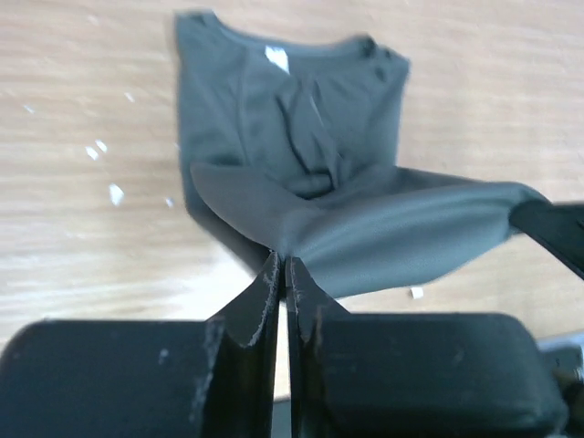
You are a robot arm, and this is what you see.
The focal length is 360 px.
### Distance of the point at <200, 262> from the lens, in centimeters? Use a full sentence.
Looking through the camera, the point at <200, 262> is about 34.9 centimeters away.

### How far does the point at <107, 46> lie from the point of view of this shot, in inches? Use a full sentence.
Looking through the camera, the point at <107, 46> is about 12.5 inches away.

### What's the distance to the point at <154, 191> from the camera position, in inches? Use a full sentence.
Measured from the camera, the point at <154, 191> is 13.1 inches away.

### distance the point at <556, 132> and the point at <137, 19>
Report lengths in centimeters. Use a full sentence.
The real-world distance between the point at <556, 132> and the point at <137, 19> is approximately 53.9 centimeters.

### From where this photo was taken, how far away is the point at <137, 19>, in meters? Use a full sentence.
Seen from the camera, the point at <137, 19> lies at a depth of 0.325 meters.

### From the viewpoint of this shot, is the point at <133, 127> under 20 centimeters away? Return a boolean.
False

